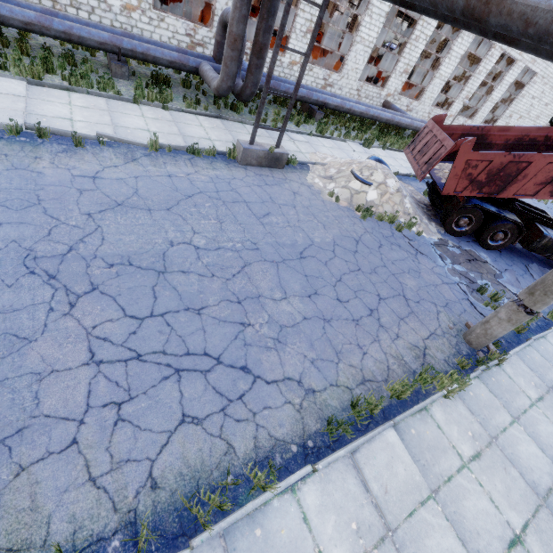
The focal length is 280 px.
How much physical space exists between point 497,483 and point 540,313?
335 centimetres

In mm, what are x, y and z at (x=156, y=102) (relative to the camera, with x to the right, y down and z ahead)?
(-4332, -6252, 10330)

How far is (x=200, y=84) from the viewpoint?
546 inches

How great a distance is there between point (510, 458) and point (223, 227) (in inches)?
289

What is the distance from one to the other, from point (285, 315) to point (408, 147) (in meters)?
10.1

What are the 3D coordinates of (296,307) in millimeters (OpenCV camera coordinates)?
(425, 650, 5920)

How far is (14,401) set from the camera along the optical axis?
337 cm

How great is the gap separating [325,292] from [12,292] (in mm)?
5552

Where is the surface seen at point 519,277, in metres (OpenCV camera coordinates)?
(9.14, 0.04, 10.73)

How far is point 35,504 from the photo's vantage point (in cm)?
286

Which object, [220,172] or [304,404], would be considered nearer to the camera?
[304,404]

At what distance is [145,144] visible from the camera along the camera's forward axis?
820cm

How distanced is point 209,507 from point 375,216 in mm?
9157

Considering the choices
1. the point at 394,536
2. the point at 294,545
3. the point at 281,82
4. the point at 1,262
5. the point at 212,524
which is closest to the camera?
the point at 212,524

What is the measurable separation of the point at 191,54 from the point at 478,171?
12309 millimetres

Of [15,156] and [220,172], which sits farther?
[220,172]

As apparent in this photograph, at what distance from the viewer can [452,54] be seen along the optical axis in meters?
22.0

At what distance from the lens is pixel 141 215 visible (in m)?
6.26

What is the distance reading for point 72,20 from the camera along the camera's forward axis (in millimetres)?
10185

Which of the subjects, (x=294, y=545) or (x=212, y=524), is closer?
(x=212, y=524)

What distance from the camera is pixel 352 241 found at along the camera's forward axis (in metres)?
8.48

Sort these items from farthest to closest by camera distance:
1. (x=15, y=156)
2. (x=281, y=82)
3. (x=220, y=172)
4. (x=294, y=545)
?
(x=281, y=82)
(x=220, y=172)
(x=15, y=156)
(x=294, y=545)

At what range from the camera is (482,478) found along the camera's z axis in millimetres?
4660
